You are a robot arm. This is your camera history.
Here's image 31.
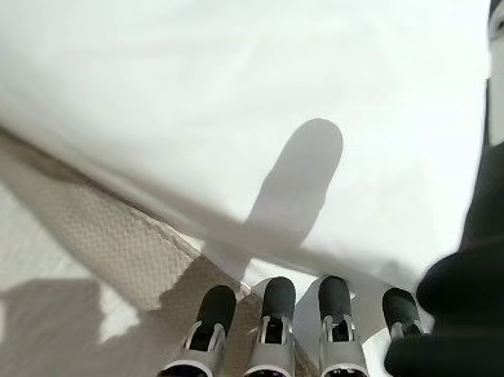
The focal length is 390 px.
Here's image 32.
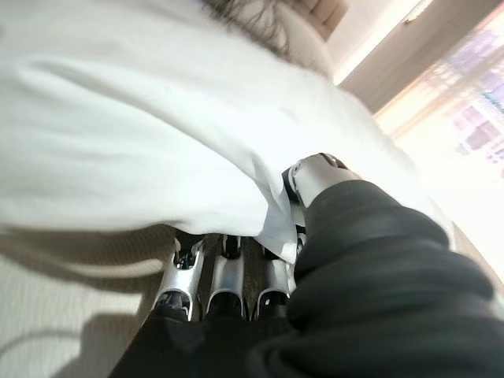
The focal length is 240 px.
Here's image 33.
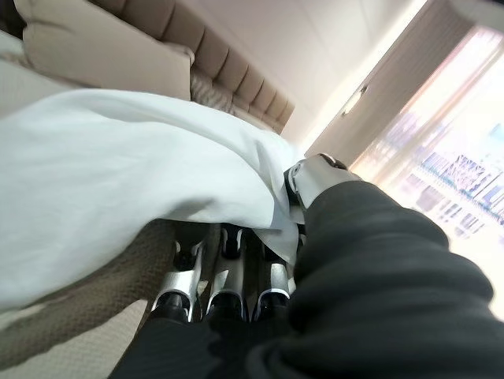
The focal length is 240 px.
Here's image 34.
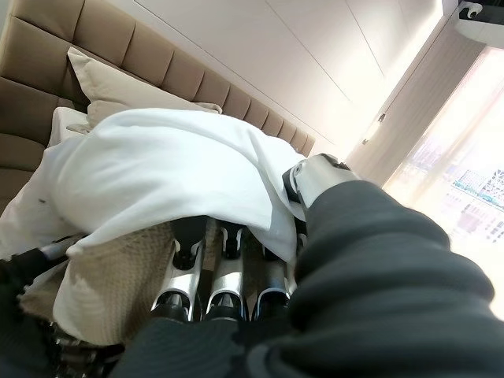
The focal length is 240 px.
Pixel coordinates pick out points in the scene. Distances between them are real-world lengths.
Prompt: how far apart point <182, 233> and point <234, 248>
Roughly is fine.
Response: Looks like 2 cm.

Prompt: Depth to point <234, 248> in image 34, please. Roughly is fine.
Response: Roughly 10 cm.

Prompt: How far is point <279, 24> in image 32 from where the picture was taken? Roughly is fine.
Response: Roughly 127 cm from the viewpoint.

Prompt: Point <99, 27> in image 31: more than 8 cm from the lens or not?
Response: yes

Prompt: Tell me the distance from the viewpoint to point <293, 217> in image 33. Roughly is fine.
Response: Depth: 10 cm.

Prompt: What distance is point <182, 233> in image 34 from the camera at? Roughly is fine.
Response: Point <182, 233> in image 34 sits about 9 cm away.

